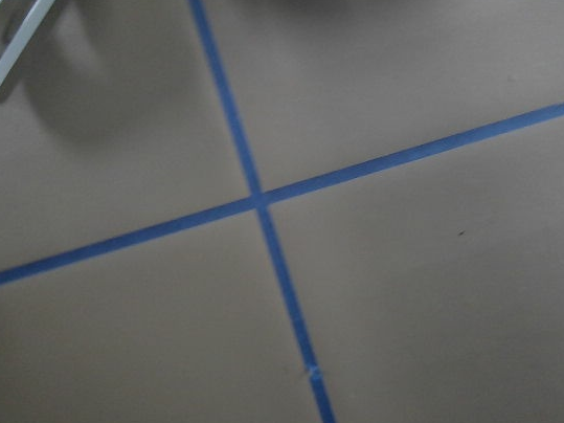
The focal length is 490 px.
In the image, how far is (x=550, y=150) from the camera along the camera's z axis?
1.174 ft

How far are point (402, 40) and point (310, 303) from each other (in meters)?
0.204

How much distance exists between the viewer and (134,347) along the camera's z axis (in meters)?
0.358

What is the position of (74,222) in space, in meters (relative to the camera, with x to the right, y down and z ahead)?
(-0.151, 0.008, 0.357)

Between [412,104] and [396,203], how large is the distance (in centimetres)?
7.4

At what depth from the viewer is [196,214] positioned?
357 millimetres

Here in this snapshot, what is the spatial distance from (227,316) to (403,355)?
0.134 m

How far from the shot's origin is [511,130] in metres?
0.358

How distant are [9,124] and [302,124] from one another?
21.2 centimetres

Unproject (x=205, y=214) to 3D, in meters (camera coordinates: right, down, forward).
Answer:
(-0.056, 0.002, 0.357)

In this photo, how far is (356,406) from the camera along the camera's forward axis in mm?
359

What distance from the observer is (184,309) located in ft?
1.174

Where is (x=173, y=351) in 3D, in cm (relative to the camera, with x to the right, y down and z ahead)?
(-8.0, 10.3, 35.8)

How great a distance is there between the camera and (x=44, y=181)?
0.357 m

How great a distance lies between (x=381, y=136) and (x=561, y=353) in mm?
212

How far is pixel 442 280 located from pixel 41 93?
1.058 feet

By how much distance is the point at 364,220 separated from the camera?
35.8 cm

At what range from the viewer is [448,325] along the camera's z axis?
359mm
